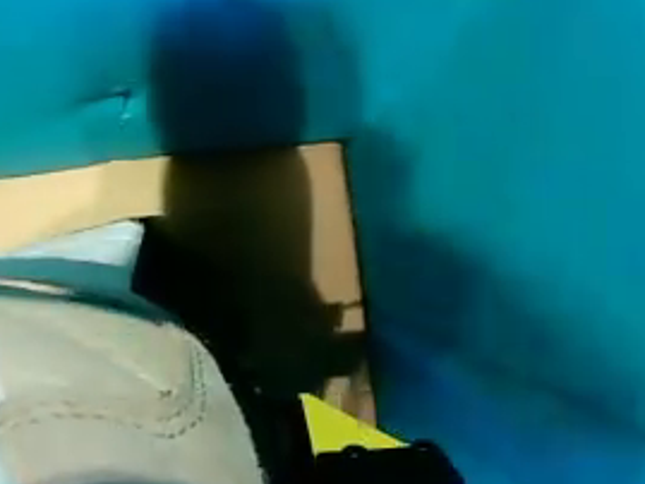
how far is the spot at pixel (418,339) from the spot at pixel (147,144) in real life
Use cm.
Around 10 cm, point to point.

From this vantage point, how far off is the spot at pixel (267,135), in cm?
15 cm or so.

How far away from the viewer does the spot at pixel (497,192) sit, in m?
It's roughly 0.09 m from the lens.

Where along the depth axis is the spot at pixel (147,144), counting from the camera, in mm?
Estimated at 141 mm.

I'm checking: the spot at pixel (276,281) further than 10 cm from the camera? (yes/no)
yes

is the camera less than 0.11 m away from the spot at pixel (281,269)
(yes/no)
no

